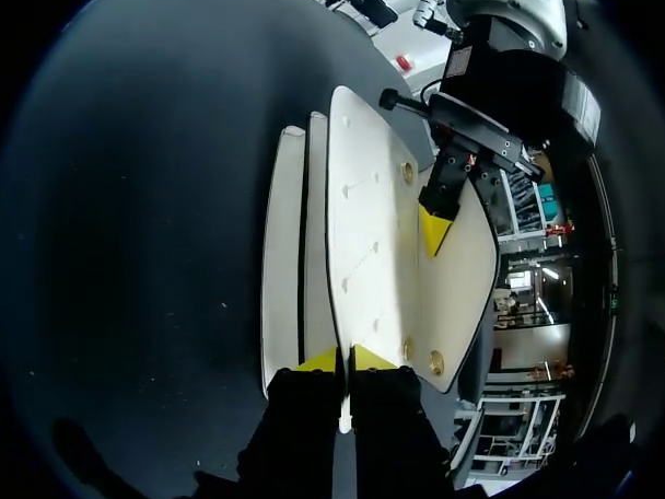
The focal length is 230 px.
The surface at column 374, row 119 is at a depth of 15.5cm.
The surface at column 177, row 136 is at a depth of 10.3cm.
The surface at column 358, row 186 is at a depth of 13.1cm.
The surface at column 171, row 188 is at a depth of 10.0cm.
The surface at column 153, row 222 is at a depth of 9.2cm.
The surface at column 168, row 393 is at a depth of 7.9cm.
